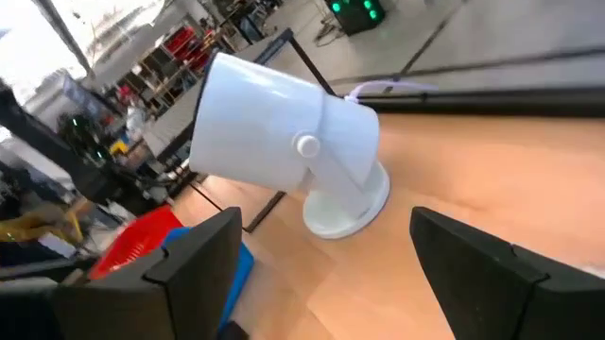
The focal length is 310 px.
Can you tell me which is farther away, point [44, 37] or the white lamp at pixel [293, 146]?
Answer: Point [44, 37], by depth.
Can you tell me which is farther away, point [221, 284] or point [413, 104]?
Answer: Point [413, 104], by depth.
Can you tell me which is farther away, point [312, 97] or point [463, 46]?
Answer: Point [463, 46], by depth.
